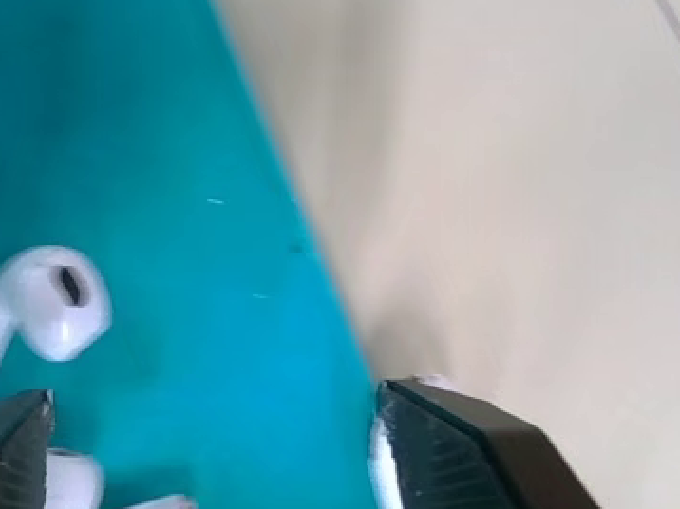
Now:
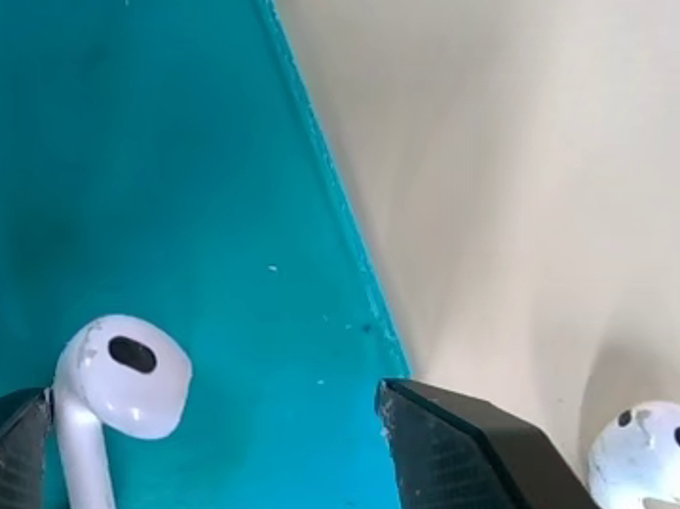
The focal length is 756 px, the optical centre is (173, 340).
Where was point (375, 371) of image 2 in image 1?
[305, 286]
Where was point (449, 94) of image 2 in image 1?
[356, 56]
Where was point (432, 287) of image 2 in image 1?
[349, 215]
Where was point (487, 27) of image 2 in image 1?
[384, 2]
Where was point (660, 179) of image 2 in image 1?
[530, 123]
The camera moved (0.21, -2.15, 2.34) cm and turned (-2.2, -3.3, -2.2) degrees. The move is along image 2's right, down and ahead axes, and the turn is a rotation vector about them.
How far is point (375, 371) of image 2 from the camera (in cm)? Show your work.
Match in image 1: (305, 286)
Lens distortion: small
Without the rotation = (305, 286) rotated by (2.2, 3.3, 2.2) degrees = (353, 262)
Parallax in y = 262 - 371 = -109 px
Pixels from centre = 262 - 340 = -78 px
Depth = (focal length * move down - pixels from centre * move ahead) / parallax = (756 * (-2.15) - (-78) * 2.34) / (-109) = (-1625.4 - (-182.52)) / (-109) = -1442.88 / (-109) = 13.2 cm
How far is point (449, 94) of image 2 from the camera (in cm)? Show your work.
Match in image 1: (356, 56)
Lens distortion: small
Without the rotation = (356, 56) rotated by (2.2, 3.3, 2.2) degrees = (418, 26)
Parallax in y = 26 - 94 = -68 px
Pixels from centre = 26 - 340 = -314 px
Depth = (focal length * move down - pixels from centre * move ahead) / parallax = (756 * (-2.15) - (-314) * 2.34) / (-68) = (-1625.4 - (-734.76)) / (-68) = -890.64 / (-68) = 13.1 cm
